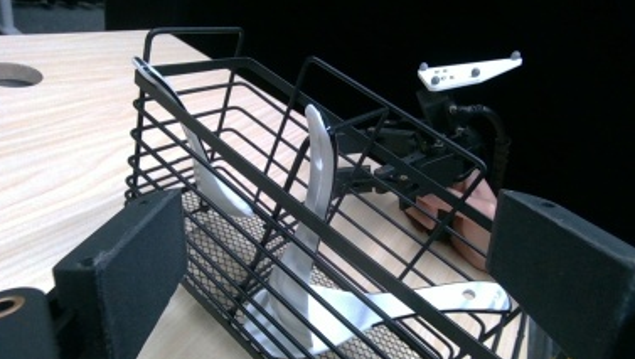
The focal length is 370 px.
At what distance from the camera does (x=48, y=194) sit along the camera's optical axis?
25.0 cm

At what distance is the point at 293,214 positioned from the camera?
0.447ft

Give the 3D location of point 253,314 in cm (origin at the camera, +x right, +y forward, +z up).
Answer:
(-3.4, 19.0, -7.1)

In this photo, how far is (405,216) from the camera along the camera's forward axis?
0.385 metres

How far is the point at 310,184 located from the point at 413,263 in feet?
0.338

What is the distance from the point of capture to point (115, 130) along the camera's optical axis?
0.331 m

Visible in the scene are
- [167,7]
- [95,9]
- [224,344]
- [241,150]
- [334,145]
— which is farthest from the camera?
[95,9]

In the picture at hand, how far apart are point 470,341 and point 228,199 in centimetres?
15.7

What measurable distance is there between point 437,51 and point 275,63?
2.107 feet

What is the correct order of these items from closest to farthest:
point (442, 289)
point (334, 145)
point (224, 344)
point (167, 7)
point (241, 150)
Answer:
point (334, 145), point (442, 289), point (224, 344), point (241, 150), point (167, 7)

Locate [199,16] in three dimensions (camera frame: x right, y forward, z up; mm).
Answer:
(-501, 1535, 694)

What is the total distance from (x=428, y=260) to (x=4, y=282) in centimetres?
31.5

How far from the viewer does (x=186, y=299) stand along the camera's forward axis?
0.228 metres

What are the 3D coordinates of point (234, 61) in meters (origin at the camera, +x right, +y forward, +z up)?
(-0.050, 0.220, 0.071)

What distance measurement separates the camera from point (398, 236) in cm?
35.2

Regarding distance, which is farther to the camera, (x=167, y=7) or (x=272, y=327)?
(x=167, y=7)

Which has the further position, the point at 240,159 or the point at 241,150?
the point at 241,150

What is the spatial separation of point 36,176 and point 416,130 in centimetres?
31.6

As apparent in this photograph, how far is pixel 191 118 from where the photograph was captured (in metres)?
0.156

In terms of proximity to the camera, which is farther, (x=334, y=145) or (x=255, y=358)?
(x=255, y=358)

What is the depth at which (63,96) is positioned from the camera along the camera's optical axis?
343 mm

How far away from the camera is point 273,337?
0.182 meters

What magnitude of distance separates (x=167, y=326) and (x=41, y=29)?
85.57 inches
